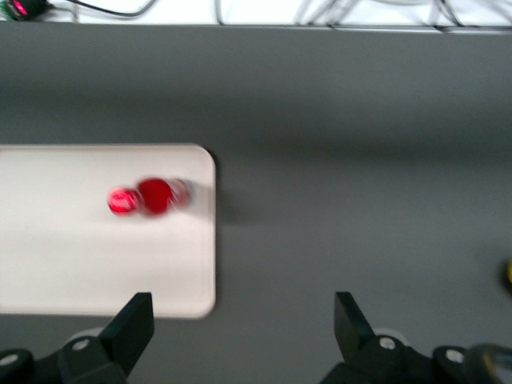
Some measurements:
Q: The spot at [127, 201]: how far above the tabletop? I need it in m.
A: Around 0.183 m
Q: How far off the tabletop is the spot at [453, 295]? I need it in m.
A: Around 0.000 m
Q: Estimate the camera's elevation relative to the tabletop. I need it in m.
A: Around 0.481 m
